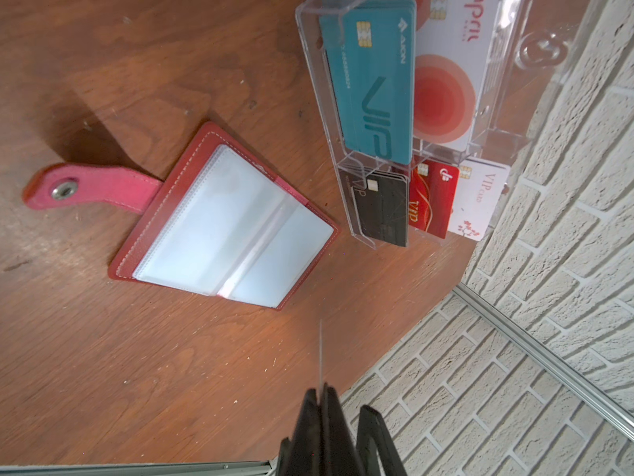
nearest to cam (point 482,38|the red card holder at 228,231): point 482,38
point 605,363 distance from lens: 22.7 inches
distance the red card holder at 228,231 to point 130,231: 2.2 inches
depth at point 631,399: 22.4 inches
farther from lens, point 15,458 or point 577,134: point 577,134
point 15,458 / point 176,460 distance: 7.8 inches
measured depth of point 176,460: 13.5 inches
